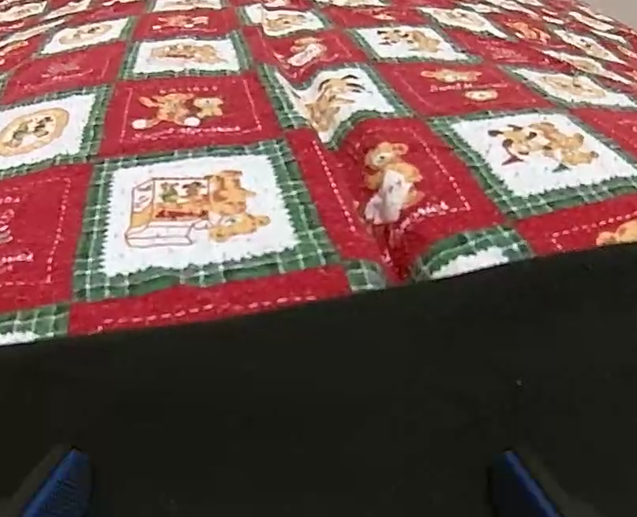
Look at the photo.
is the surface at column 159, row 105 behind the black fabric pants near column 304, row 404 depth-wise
yes
